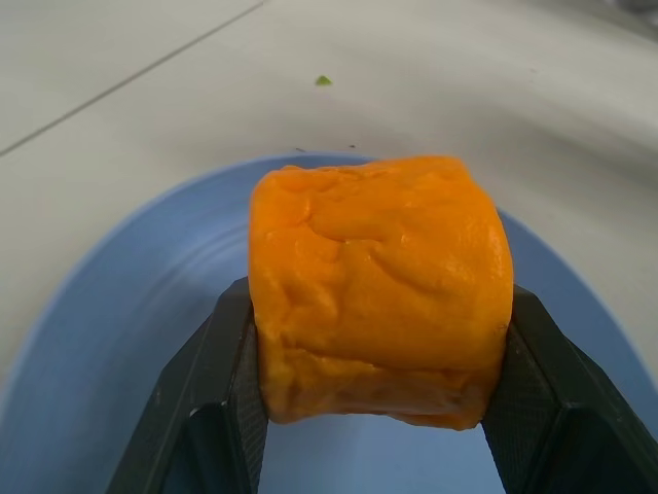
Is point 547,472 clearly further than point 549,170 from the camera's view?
No

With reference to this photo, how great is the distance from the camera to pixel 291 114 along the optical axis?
23.8 cm

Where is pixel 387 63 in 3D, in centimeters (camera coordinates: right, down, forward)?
(4.3, -13.5, 29.6)

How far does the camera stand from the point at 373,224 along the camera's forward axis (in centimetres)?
7.6

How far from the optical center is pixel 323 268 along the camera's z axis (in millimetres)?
74

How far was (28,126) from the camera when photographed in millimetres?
195

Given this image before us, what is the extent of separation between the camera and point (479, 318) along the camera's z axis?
0.070 m

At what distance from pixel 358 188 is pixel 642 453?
0.062 m

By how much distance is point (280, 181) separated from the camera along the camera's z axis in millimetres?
88

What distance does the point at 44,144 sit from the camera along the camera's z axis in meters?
0.190

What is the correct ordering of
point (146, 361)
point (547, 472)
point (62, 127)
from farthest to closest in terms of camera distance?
point (62, 127) → point (146, 361) → point (547, 472)

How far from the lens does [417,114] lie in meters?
0.264

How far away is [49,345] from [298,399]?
0.086 metres

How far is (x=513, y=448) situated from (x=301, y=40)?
11.51 inches

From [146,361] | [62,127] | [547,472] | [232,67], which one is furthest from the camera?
[232,67]

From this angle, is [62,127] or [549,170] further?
[549,170]

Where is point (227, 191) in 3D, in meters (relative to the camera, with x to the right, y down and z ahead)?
(-0.040, -0.023, 0.164)

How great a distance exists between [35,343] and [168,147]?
0.118 m

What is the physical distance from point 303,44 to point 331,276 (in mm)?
264

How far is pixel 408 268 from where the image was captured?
71mm

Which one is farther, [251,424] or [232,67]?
[232,67]

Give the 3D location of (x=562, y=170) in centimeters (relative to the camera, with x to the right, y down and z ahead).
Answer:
(15.1, -5.1, 26.1)
